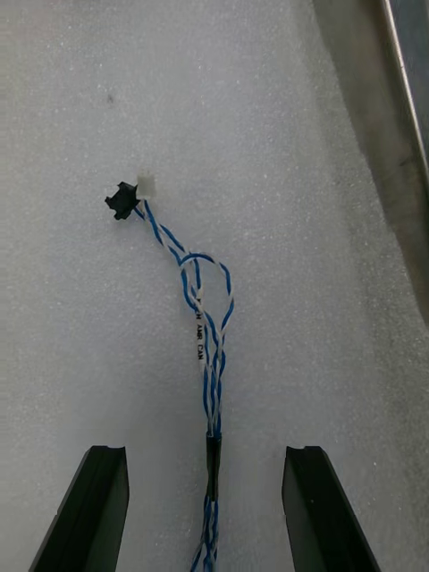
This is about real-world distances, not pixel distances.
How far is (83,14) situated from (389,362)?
0.155 m

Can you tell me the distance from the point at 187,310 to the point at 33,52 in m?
0.101

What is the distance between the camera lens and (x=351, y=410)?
0.382ft

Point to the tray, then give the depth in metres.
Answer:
(363, 108), 0.108 metres

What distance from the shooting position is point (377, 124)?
0.105m

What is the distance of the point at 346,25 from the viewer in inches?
4.14

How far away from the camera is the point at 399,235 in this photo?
108 mm

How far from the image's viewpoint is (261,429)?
0.116 m

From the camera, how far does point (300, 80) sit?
0.387 ft

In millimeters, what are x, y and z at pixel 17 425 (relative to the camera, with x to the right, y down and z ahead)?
(-63, 47, 116)

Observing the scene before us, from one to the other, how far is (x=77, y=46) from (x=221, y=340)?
11.0 cm

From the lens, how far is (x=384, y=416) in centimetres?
11.6

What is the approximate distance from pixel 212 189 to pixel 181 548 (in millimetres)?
119

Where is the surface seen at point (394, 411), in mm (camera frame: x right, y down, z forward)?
(62, 42, 116)

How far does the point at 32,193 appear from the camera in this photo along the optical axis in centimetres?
11.7
